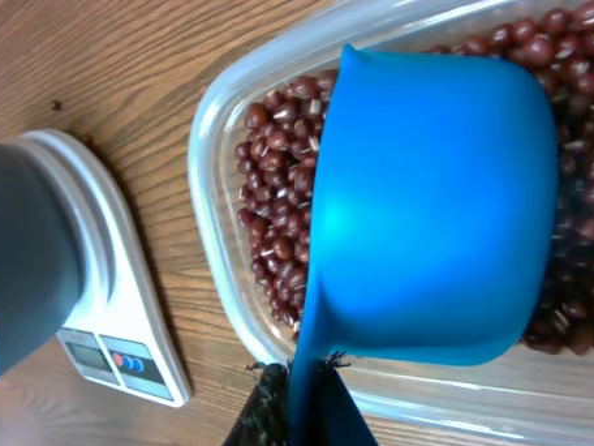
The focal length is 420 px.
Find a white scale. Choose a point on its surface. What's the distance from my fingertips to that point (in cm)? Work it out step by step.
Where the fingertips would meet: at (310, 388), depth ~ 9.5 cm
White scale: at (113, 337), depth ~ 32.7 cm
Ahead = object depth - fingertip depth = 32.7 - 9.5 = 23.2 cm
Right of the fingertips ~ -15.3 cm
Down from the fingertips ~ 4.6 cm
Straight-line distance = sqrt(ahead**2 + right**2 + down**2) = sqrt(23.2**2 + (-15.3)**2 + 4.6**2) = 28.2 cm
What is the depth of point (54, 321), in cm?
26.8
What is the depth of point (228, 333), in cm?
28.2
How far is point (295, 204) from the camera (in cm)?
13.7
